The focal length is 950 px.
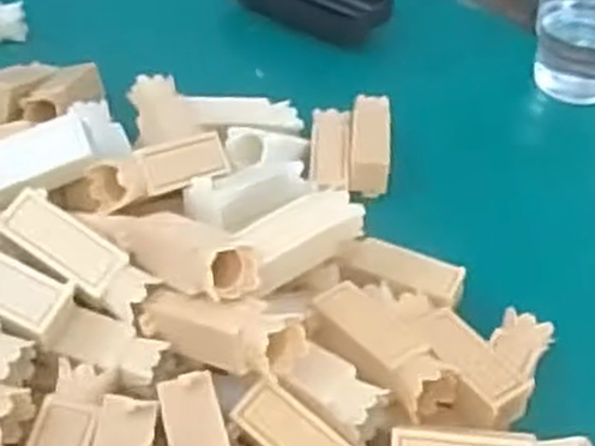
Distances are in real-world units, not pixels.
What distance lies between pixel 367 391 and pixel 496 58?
1.017 feet

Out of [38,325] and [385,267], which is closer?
[38,325]

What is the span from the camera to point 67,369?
0.34 meters

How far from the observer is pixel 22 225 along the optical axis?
13.83 inches

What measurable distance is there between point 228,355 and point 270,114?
189mm

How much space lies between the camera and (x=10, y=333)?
33.3cm

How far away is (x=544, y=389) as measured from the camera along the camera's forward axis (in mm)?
397

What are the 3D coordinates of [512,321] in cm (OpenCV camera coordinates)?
(8.9, 4.1, 39.1)

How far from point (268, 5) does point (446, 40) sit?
0.12 metres

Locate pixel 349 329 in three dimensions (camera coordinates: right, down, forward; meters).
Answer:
(0.020, 0.040, 0.361)

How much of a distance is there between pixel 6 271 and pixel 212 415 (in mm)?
89

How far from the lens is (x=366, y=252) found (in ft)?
1.38

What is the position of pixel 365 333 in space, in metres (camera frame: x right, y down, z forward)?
(0.025, 0.042, 0.357)

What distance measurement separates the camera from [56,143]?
0.37 m

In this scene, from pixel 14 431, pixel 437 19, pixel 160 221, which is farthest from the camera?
pixel 437 19

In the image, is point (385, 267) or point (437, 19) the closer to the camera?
point (385, 267)

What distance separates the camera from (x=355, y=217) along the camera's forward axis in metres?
0.38

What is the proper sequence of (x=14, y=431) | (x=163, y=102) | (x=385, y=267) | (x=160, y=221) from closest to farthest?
(x=14, y=431), (x=160, y=221), (x=385, y=267), (x=163, y=102)

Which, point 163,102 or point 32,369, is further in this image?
point 163,102

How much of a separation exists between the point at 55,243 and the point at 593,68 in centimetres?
34.0

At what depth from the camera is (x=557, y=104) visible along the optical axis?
22.21 inches

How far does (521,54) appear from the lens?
580 mm

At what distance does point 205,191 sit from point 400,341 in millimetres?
99
